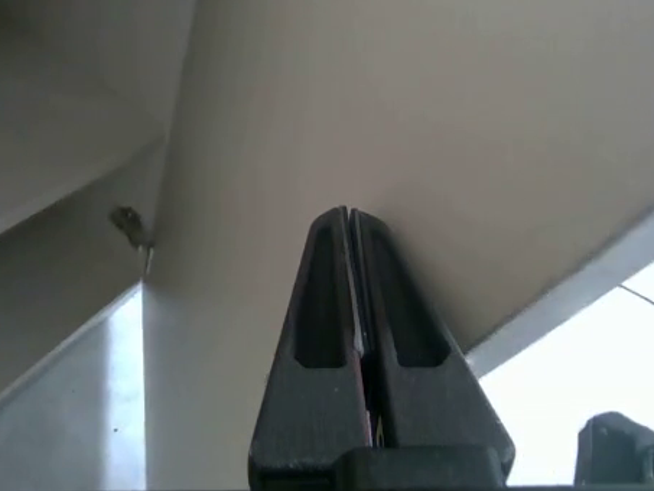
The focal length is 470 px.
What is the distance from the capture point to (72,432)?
2.071 feet

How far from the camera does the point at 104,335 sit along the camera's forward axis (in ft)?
2.337

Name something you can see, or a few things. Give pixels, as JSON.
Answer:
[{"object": "pale panel", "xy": [461, 113]}]

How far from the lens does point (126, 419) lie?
66.9 cm

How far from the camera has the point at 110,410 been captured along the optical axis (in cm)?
66.5

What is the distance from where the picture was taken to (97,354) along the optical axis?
69.4 cm

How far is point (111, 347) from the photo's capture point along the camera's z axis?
0.709 m
